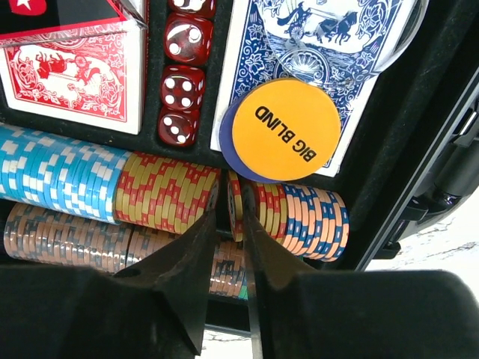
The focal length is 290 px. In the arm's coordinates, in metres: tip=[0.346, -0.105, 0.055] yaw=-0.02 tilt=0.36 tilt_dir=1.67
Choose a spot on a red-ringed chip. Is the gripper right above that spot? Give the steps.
Red-ringed chip: at (172, 186)
Going straight down, the gripper lands at: (229, 213)
Gap right in the image ≈ -0.027 m
Gap up in the image ≈ 0.018 m
Image right, in the arm's axes = (cos(yaw), sin(yaw)) = (cos(-0.02), sin(-0.02)) = (1.000, -0.020)
Image up, in the arm's axes = (-sin(yaw), cos(yaw)) = (0.020, 1.000)
Move = gap right * image right + gap up * image up = -0.027 * (1.000, -0.020) + 0.018 * (0.020, 1.000) = (-0.027, 0.019) m
New position = tip + move = (0.346, -0.105) + (-0.027, 0.019) = (0.319, -0.086) m
Distance to move = sqrt((-0.027)^2 + 0.019^2) = 0.033 m
Lined up (within 0.02 m)? 0.033 >= 0.02, so no
